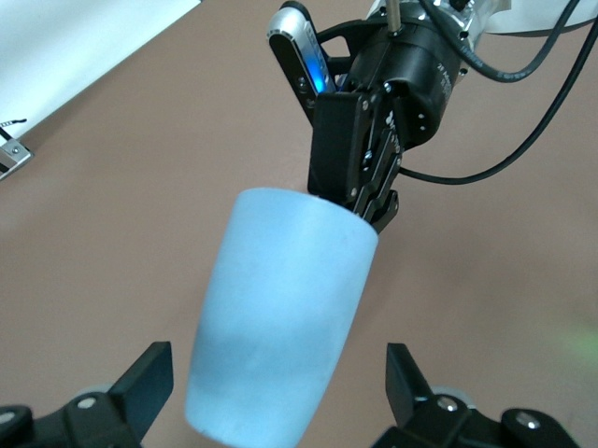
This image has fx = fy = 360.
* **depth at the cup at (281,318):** 7.3 inches
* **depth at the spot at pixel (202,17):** 25.9 inches
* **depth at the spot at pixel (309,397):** 7.7 inches
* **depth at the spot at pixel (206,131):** 23.8 inches
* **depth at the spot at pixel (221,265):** 8.2 inches
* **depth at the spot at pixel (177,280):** 21.3 inches
